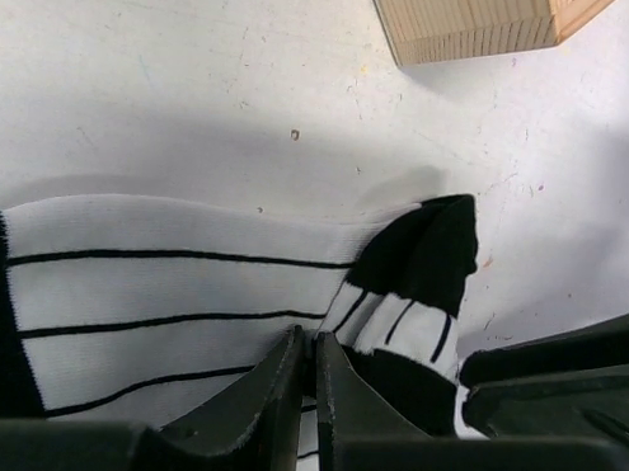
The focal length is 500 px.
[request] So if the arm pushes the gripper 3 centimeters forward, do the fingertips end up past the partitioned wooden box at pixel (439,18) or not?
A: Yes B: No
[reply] B
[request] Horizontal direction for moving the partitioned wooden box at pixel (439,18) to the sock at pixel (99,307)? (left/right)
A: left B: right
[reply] A
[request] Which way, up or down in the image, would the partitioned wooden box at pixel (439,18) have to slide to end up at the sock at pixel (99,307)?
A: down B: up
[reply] A
